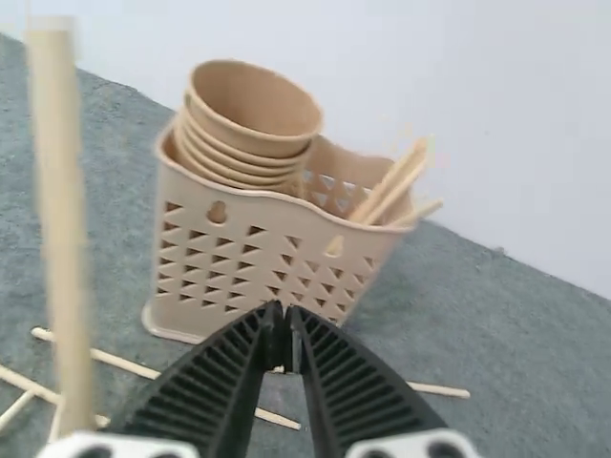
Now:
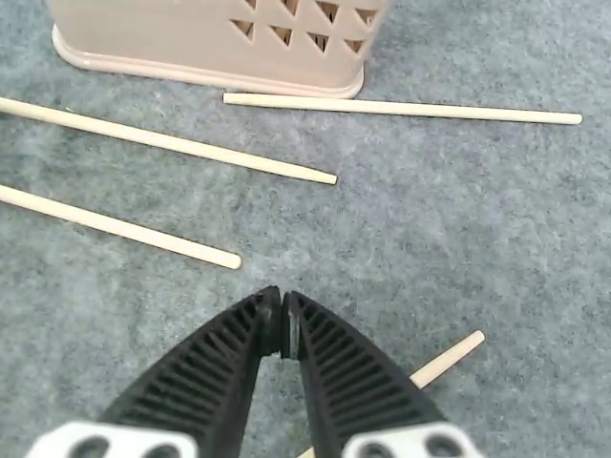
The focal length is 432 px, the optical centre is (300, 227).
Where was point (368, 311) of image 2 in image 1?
out of view
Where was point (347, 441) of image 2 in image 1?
on the gripper
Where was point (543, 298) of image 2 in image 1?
out of view
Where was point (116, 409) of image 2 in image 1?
on the gripper
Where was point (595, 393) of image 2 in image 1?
out of view
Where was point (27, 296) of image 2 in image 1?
out of view
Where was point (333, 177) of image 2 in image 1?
[302, 424]
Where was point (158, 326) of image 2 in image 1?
out of view
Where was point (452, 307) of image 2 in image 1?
out of view
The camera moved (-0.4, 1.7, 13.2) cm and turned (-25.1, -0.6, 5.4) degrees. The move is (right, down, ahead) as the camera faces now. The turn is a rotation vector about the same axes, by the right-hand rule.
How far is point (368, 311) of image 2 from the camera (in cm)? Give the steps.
In image 1: out of view, so can't triangulate
Estimated depth: about 17.2 cm
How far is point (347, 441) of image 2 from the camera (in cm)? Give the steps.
In image 1: it moves with the camera, so can't triangulate
Estimated depth: about 7.8 cm
